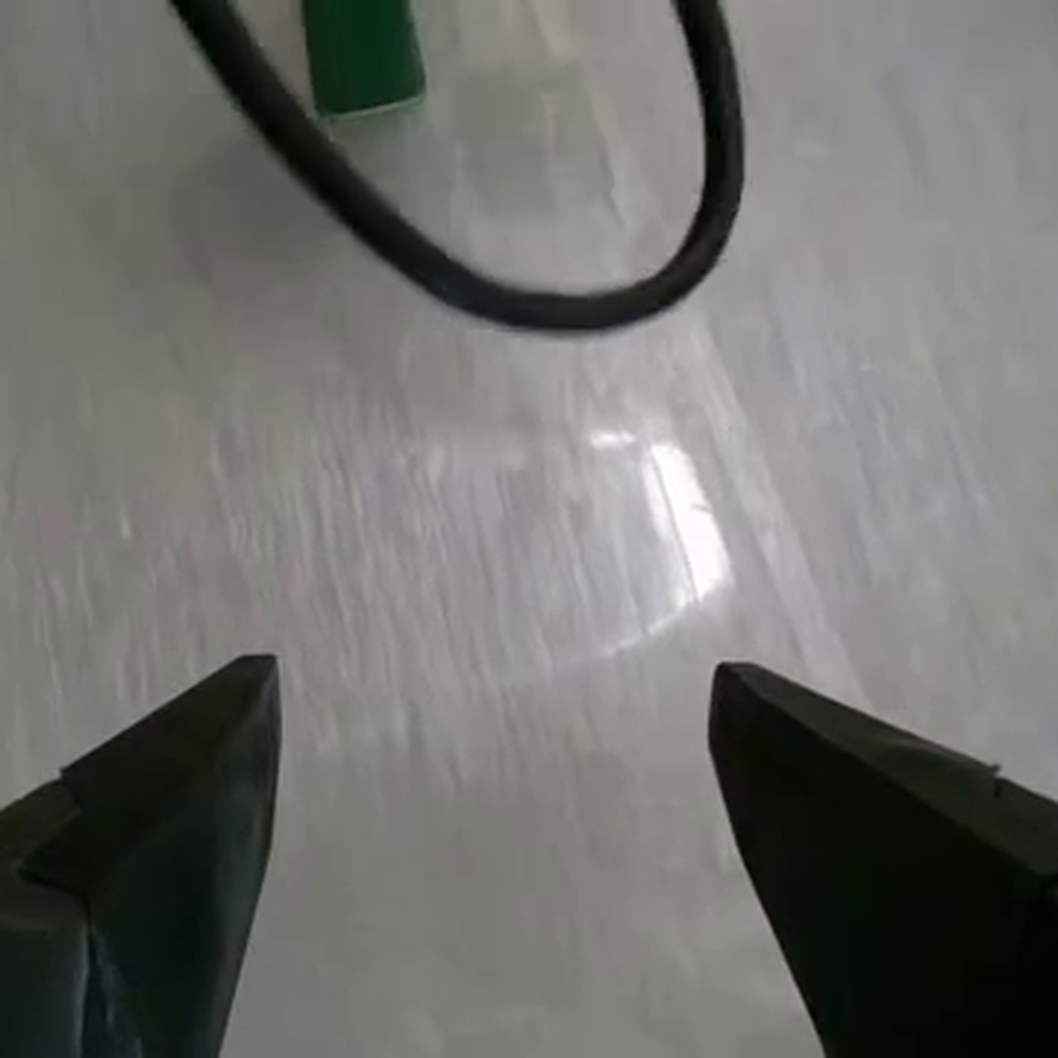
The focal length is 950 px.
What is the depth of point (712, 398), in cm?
25.0
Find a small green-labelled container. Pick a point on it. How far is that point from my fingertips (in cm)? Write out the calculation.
Where the fingertips would meet: at (502, 696), depth: about 10.9 cm
Small green-labelled container: at (345, 69), depth: about 26.8 cm
Forward = object depth - fingertip depth = 26.8 - 10.9 = 15.9 cm
Right of the fingertips: about -2.9 cm
Down from the fingertips: about -15.1 cm
Straight-line distance = sqrt(forward^2 + right^2 + down^2) = sqrt(15.9^2 + (-2.9)^2 + (-15.1)^2) = 22.1 cm
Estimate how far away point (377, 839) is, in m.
0.23
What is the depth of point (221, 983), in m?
0.09
